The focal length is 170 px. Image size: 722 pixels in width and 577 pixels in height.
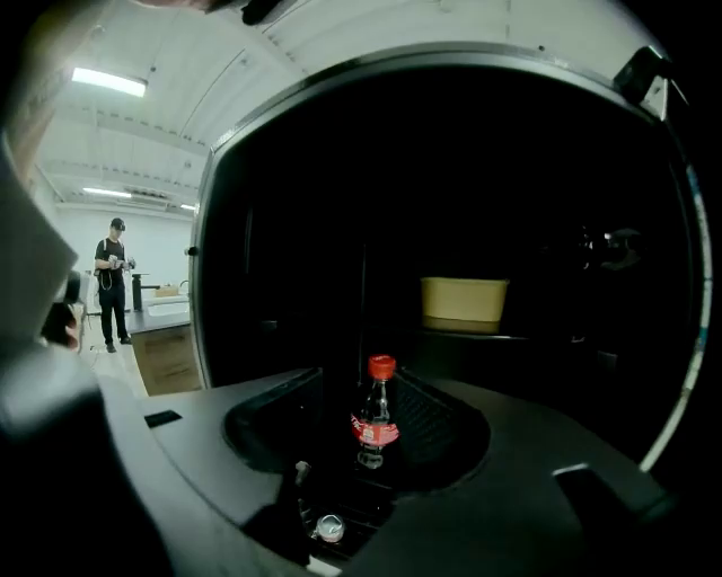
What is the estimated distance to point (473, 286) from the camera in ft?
0.583

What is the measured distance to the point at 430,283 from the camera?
203mm

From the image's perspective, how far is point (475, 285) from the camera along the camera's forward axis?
0.176 m
